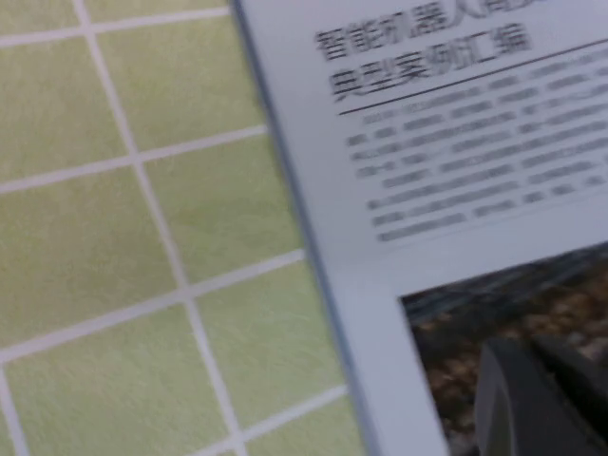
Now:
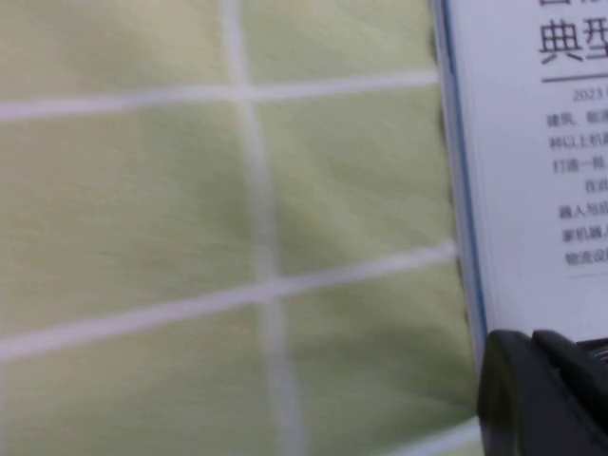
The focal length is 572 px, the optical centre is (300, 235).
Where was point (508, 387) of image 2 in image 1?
on the gripper
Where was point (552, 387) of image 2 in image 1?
on the gripper
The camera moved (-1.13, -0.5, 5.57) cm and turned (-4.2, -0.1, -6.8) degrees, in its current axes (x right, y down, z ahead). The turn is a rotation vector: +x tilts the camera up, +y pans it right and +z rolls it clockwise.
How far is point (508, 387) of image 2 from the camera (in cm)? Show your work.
In image 1: it moves with the camera, so can't triangulate
Depth ≈ 9.3 cm
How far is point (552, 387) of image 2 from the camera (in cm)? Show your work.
In image 1: it moves with the camera, so can't triangulate
Depth ≈ 8.9 cm
